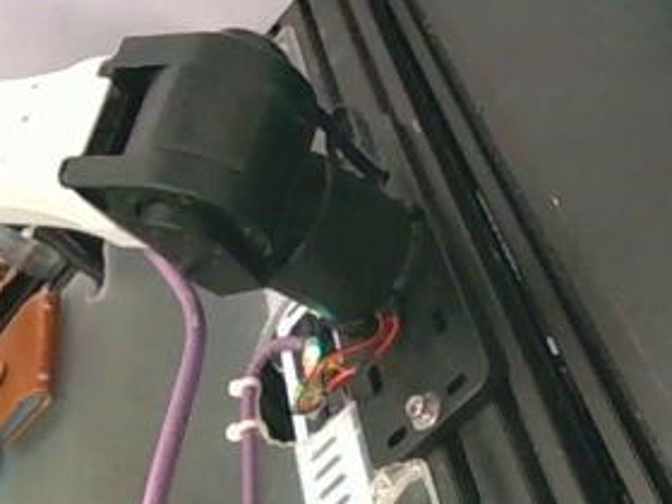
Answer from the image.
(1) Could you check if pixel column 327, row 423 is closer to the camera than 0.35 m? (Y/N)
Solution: N.
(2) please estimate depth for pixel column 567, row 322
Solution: Approx. 0.352 m.
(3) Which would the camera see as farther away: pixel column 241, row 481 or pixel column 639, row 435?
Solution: Pixel column 241, row 481.
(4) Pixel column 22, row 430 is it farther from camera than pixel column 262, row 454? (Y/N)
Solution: Y.
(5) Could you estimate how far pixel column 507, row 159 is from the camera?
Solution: Approx. 0.428 m.
